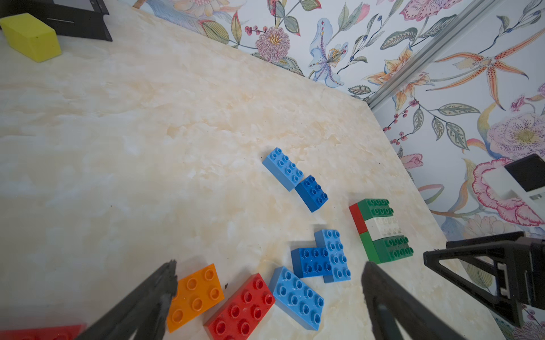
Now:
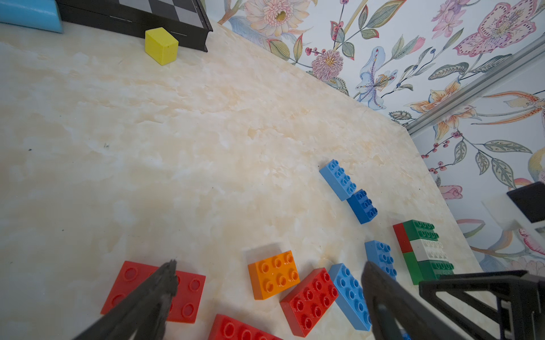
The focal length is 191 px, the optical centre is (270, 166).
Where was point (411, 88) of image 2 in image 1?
[365, 61]
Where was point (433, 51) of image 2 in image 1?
[379, 18]
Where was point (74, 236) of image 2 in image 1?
out of view
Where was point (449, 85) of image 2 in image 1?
[402, 53]
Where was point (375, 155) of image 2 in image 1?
[331, 135]
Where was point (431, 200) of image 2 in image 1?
[392, 173]
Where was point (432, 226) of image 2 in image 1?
[386, 202]
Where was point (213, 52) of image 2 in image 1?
[120, 41]
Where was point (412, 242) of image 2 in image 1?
[367, 222]
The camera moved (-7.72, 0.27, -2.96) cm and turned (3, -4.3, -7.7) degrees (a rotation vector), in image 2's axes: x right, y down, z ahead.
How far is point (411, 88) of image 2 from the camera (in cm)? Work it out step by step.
Same point in image 1: (365, 61)
Lens distortion: small, but non-square pixels can throw off triangulation
Estimated depth ≈ 60.9 cm
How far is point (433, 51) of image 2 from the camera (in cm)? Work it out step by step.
Same point in image 1: (379, 18)
Lens distortion: small, but non-square pixels can throw off triangulation
Estimated depth ≈ 51.5 cm
